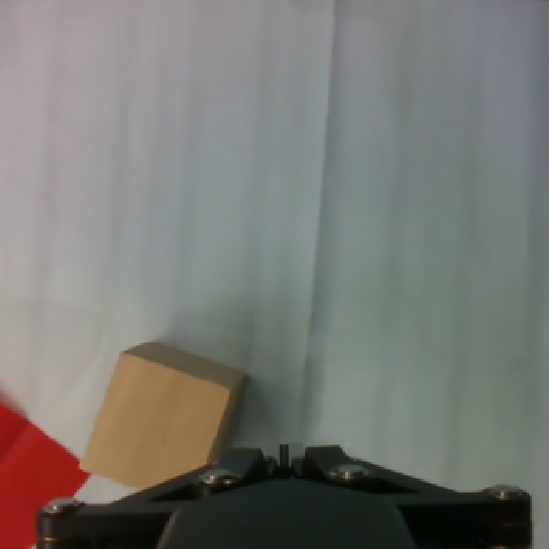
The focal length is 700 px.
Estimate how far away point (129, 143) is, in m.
0.395
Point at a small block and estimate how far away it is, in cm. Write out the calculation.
Pixel: (164, 416)
Opposite edges: (104, 400), (222, 442)
Size in the image = sqrt((222 - 104)**2 + (442 - 400)**2) = 125 px
Physical size ~ 6.1 cm
Distance = focal length * physical size / size in the image = 700 * 6.1 / 125 = 34.2 cm
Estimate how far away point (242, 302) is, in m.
0.396
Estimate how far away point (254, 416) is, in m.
0.396
